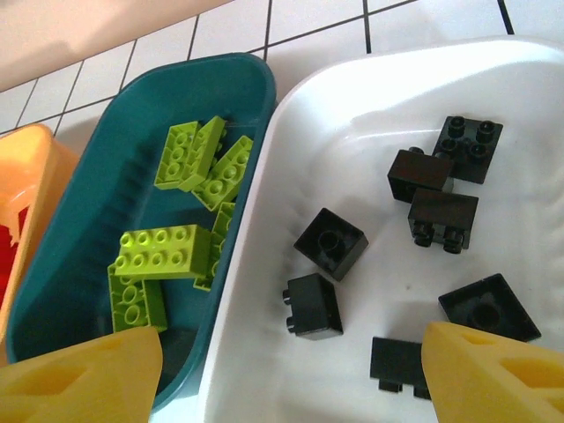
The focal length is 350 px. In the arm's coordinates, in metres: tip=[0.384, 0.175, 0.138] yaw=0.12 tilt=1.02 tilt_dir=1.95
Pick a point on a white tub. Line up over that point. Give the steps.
White tub: pixel (370, 97)
Where the gripper would land: (373, 375)
Error right in the image ≈ 0.028 m
Error up in the image ≈ 0.157 m
Image right, in the arm's axes = (cos(yaw), sin(yaw)) = (cos(0.12), sin(0.12)) = (0.993, 0.120)
Image up, in the arm's axes = (-sin(yaw), cos(yaw)) = (-0.120, 0.993)
Move = error right · image right + error up · image up = 0.028 · (0.993, 0.120) + 0.157 · (-0.120, 0.993) = (0.009, 0.159) m
Target = tip + move = (0.384, 0.175) + (0.009, 0.159) = (0.393, 0.334) m
Distance to move = √(0.009² + 0.159²) = 0.159 m
Lined up before the move (within 0.02 m)? 0.159 ≥ 0.02, so no
